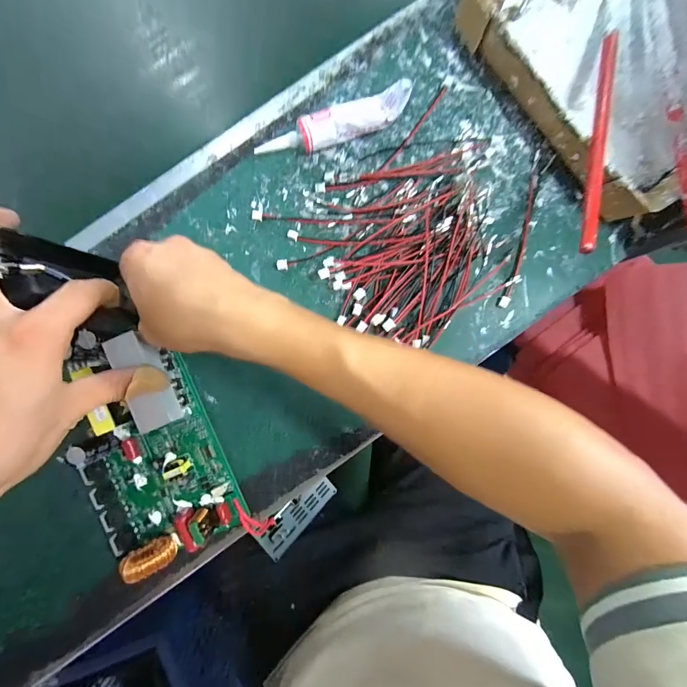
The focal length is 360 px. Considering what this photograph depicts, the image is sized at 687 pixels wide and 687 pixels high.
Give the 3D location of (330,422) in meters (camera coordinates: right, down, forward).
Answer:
(-0.011, 0.067, 0.306)

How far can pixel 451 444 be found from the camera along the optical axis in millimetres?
192

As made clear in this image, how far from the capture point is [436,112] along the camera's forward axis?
0.315 m

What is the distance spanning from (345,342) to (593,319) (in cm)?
82.0

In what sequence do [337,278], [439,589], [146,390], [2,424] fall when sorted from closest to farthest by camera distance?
[2,424] → [146,390] → [337,278] → [439,589]

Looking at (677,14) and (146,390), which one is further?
(677,14)

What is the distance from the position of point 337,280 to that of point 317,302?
26 mm

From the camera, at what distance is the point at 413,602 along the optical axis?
1.167 ft

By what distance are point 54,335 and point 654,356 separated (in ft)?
3.345

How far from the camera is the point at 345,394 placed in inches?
7.89

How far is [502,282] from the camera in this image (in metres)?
0.310

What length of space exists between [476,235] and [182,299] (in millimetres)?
229

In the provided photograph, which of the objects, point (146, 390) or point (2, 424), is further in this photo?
point (146, 390)

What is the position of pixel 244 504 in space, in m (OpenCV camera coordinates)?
(-0.083, 0.135, 0.305)

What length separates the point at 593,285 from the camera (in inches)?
32.48

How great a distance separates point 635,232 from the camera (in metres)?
0.317

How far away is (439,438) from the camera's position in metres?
0.192

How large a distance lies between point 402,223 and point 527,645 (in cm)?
34.3

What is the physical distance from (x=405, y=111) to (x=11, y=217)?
0.976 ft

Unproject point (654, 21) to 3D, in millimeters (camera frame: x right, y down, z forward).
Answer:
(263, -273, 307)

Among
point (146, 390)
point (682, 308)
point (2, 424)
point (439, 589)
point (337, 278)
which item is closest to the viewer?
point (2, 424)

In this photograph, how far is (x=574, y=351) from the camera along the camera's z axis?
0.784 metres

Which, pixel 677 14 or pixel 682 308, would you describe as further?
pixel 682 308
